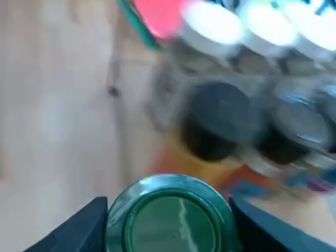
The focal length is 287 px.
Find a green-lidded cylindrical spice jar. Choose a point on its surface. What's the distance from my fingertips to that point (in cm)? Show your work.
Where the fingertips would meet: pixel (168, 209), depth ≈ 10.9 cm
Green-lidded cylindrical spice jar: pixel (172, 243), depth ≈ 8.7 cm
Ahead = object depth − fingertip depth = 8.7 − 10.9 = -2.2 cm
Right of the fingertips ≈ -0.1 cm
Down from the fingertips ≈ 0.7 cm
Total distance = √(ahead² + right² + down²) = √((-2.2)² + (-0.1)² + 0.7²) = 2.3 cm
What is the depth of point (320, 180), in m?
0.244
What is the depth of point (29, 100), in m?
0.315
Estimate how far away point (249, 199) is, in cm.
22.9
